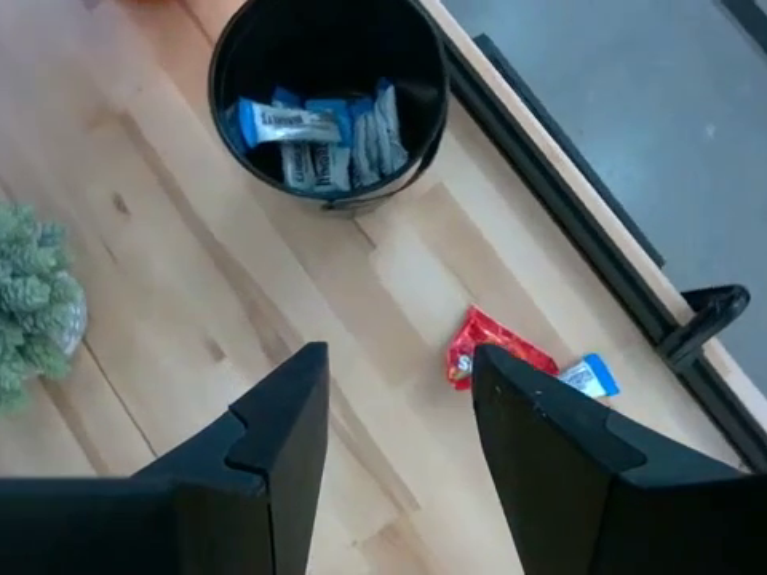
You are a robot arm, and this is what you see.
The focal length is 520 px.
finger alignment to the black bucket near <315, 47>: left: 0.047 m, then up: 0.085 m
lateral correction for the red candy near <460, 360>: right: 0.059 m
